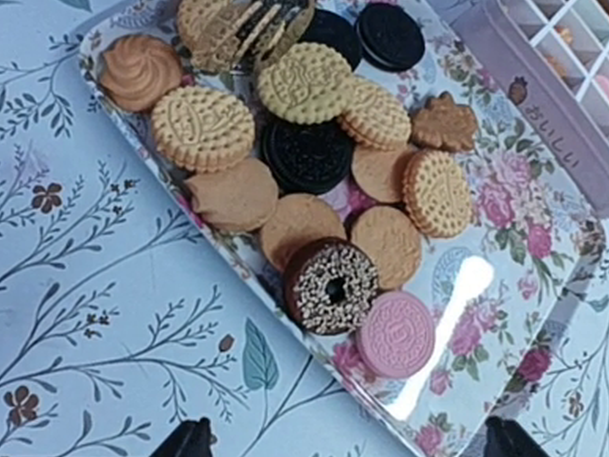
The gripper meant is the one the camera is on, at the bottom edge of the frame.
Question: What's nearer the fingertips, the pink cookie seen at (x=395, y=339) or the floral tray seen at (x=490, y=284)?
[1] the floral tray
[2] the pink cookie
Answer: [2]

